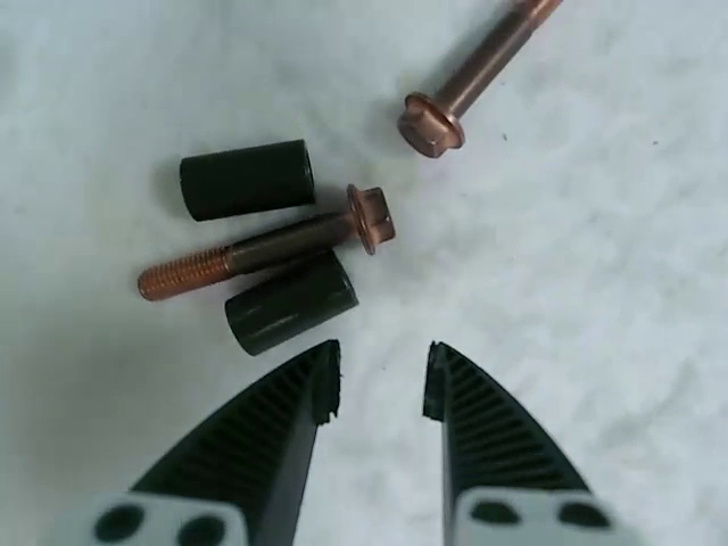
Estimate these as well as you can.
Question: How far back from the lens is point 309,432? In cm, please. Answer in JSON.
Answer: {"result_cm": 11.5}

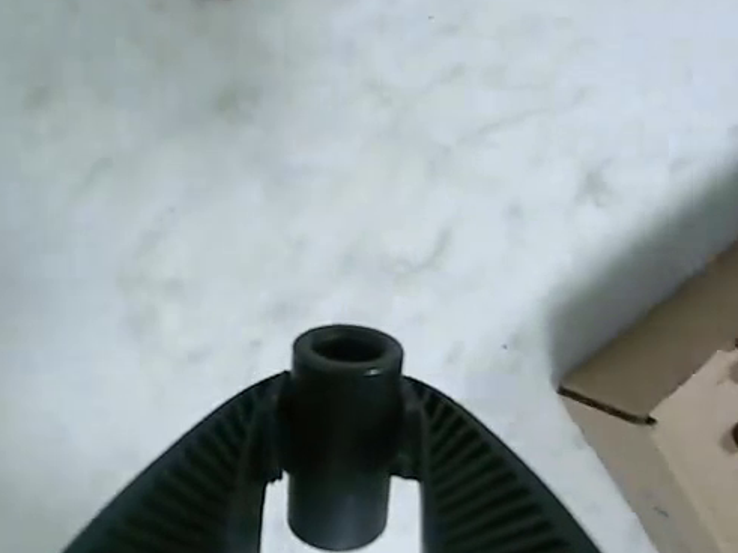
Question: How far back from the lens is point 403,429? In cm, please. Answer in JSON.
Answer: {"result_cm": 12.4}

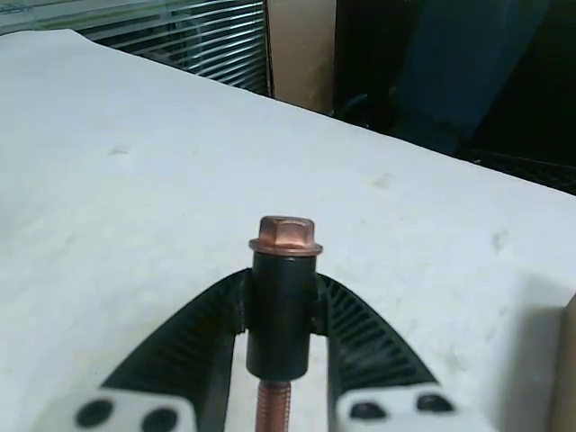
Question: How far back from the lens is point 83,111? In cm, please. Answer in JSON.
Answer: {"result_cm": 43.7}

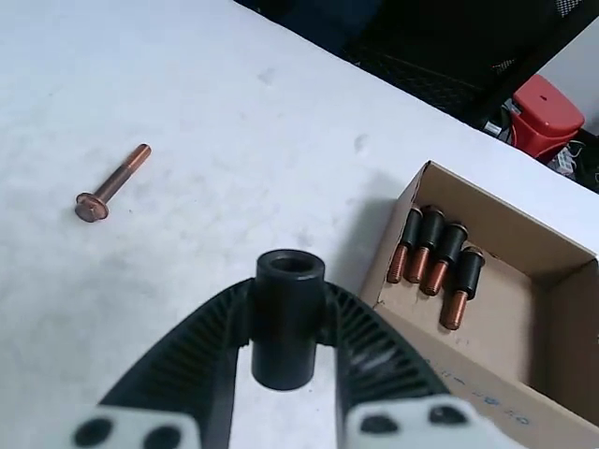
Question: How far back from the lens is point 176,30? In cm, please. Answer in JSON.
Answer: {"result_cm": 40.7}

